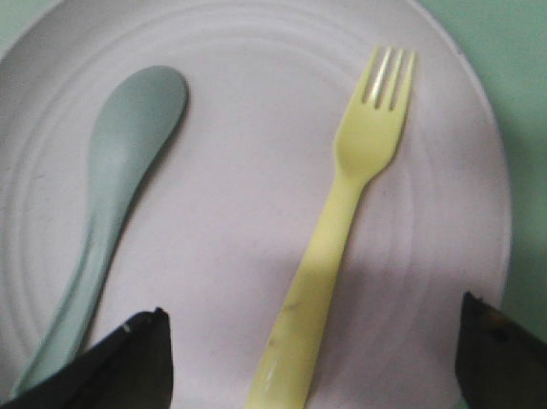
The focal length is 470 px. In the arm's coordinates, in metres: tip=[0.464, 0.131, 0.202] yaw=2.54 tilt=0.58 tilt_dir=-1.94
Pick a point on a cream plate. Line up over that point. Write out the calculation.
Cream plate: at (221, 224)
Spot straight below the gripper: (340, 329)
Gap right in the image: about -0.049 m
Gap up in the image: about 0.044 m
Image right, in the arm's axes = (cos(yaw), sin(yaw)) = (cos(2.54), sin(2.54)) = (-0.824, 0.566)
Image up, in the arm's axes = (-sin(yaw), cos(yaw)) = (-0.566, -0.824)
Move = gap right * image right + gap up * image up = -0.049 * (-0.824, 0.566) + 0.044 * (-0.566, -0.824) = (0.015, -0.064) m
New position = tip + move = (0.464, 0.131) + (0.015, -0.064) = (0.479, 0.067) m
Distance to move = sqrt(0.015^2 + (-0.064)^2) = 0.066 m
Lined up before moving (within 0.02 m)? 0.066 >= 0.02, so no
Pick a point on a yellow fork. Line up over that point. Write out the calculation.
Yellow fork: at (368, 136)
Spot straight below the gripper: (340, 329)
Gap right in the image: about 0.014 m
Gap up in the image: about 0.076 m
Image right, in the arm's axes = (cos(yaw), sin(yaw)) = (cos(2.54), sin(2.54)) = (-0.824, 0.566)
Image up, in the arm's axes = (-sin(yaw), cos(yaw)) = (-0.566, -0.824)
Move = gap right * image right + gap up * image up = 0.014 * (-0.824, 0.566) + 0.076 * (-0.566, -0.824) = (-0.055, -0.055) m
New position = tip + move = (0.464, 0.131) + (-0.055, -0.055) = (0.409, 0.076) m
Distance to move = sqrt((-0.055)^2 + (-0.055)^2) = 0.078 m
Lined up before moving (within 0.02 m)? 0.078 >= 0.02, so no
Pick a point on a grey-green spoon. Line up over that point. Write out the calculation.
Grey-green spoon: at (140, 114)
Spot straight below the gripper: (340, 329)
Gap right in the image: about -0.078 m
Gap up in the image: about 0.089 m
Image right, in the arm's axes = (cos(yaw), sin(yaw)) = (cos(2.54), sin(2.54)) = (-0.824, 0.566)
Image up, in the arm's axes = (-sin(yaw), cos(yaw)) = (-0.566, -0.824)
Move = gap right * image right + gap up * image up = -0.078 * (-0.824, 0.566) + 0.089 * (-0.566, -0.824) = (0.014, -0.117) m
New position = tip + move = (0.464, 0.131) + (0.014, -0.117) = (0.478, 0.014) m
Distance to move = sqrt(0.014^2 + (-0.117)^2) = 0.118 m
Lined up before moving (within 0.02 m)? 0.118 >= 0.02, so no
